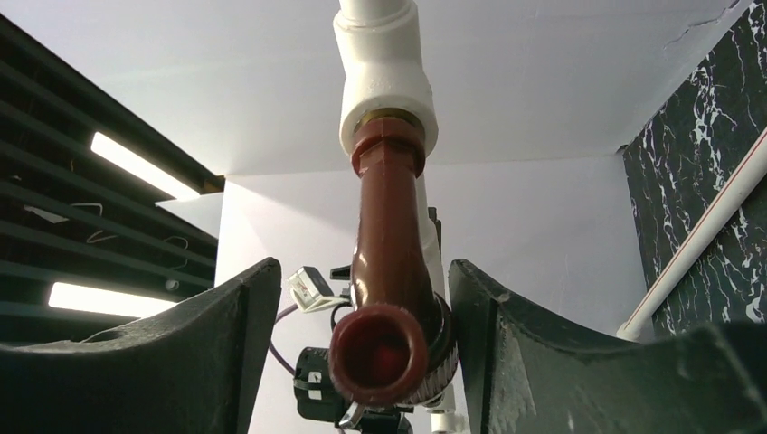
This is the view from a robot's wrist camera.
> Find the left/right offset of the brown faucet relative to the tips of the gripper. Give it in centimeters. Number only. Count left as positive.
-0.9
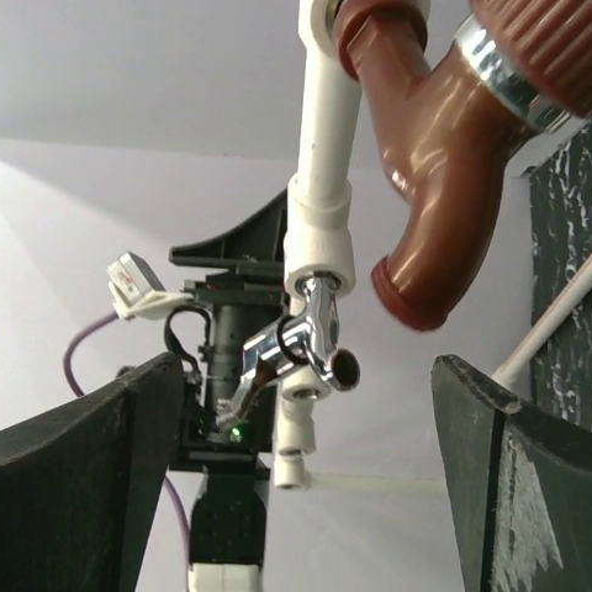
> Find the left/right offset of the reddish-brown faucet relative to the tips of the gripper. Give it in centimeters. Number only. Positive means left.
-4.5
